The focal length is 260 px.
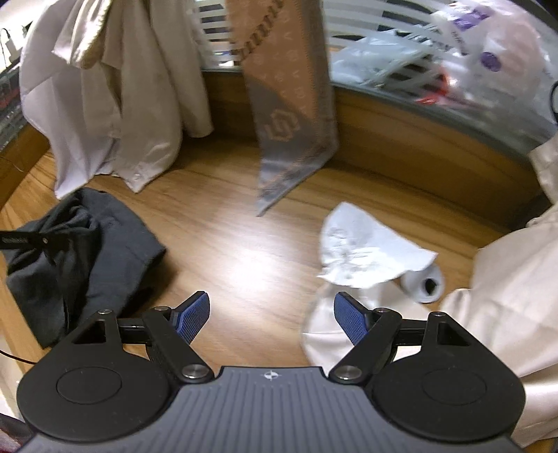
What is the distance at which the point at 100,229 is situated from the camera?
0.333 meters

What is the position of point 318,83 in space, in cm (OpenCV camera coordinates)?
(6.1, -19.8, 29.5)

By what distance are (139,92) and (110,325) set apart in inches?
16.17

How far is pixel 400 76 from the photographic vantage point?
250 mm

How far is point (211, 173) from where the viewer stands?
39.0 centimetres

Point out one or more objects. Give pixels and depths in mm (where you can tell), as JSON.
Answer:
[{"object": "large cream garment", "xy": [512, 296]}, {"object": "small white roll", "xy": [423, 284], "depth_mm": 252}, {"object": "cream-coloured cloth", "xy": [327, 334], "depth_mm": 240}]

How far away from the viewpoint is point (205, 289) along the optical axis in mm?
287

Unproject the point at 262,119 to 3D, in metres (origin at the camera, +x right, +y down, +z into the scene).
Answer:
(-0.013, -0.185, 0.388)

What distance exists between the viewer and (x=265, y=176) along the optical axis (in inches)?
14.59

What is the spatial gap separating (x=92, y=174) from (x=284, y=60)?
426 mm

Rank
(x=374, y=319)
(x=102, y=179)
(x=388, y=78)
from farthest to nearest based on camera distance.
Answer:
(x=102, y=179)
(x=388, y=78)
(x=374, y=319)

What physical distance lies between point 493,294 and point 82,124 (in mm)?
731

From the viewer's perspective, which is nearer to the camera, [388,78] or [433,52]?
[433,52]

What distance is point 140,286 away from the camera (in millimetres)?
291

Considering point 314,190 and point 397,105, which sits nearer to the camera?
point 397,105

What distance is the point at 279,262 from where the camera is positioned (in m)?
0.297

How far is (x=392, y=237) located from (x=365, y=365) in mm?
234

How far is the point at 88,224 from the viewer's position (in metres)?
0.334
